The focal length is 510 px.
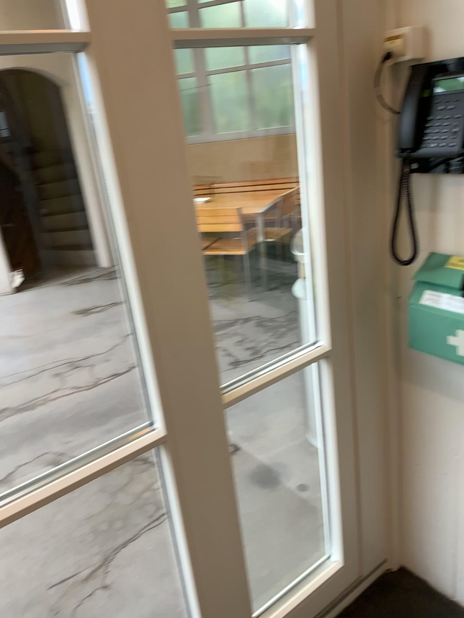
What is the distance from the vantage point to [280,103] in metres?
1.60

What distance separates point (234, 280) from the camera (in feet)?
7.00

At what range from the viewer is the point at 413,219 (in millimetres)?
1350

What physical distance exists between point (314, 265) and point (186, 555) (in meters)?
0.79

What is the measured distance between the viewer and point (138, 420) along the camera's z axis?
9.63 ft

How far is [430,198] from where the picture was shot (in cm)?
129

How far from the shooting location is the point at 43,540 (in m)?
2.11

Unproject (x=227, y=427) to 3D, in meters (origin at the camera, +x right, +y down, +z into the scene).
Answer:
(-0.02, 0.61, 2.51)

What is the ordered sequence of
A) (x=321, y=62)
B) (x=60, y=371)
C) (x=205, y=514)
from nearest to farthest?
(x=321, y=62), (x=205, y=514), (x=60, y=371)

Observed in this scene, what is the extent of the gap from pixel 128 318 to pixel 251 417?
3.54 feet

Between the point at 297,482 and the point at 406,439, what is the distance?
2.40 feet

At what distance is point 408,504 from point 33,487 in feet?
4.06

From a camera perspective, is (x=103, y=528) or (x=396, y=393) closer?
(x=396, y=393)

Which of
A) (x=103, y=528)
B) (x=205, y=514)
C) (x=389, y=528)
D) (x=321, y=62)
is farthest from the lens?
(x=103, y=528)

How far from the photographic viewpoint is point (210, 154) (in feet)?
6.70

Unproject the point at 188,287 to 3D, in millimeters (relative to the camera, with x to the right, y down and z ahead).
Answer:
(-88, -31, 1072)

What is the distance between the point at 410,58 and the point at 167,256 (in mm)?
746

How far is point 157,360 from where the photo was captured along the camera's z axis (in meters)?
1.06

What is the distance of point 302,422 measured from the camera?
80.0 inches

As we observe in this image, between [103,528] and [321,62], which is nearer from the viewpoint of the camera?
[321,62]

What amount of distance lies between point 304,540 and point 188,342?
4.10 feet

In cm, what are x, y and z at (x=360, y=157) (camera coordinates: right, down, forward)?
(33, -37, 130)

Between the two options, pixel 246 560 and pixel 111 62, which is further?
pixel 246 560
